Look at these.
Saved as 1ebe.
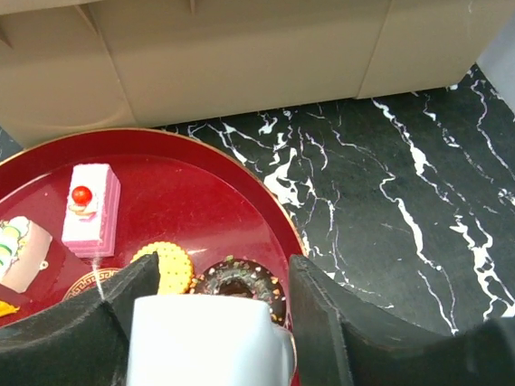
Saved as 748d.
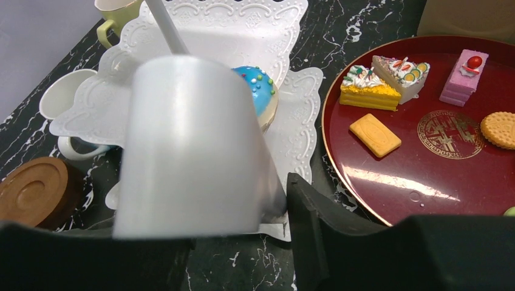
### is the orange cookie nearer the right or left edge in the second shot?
right

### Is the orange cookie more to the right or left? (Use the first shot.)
left

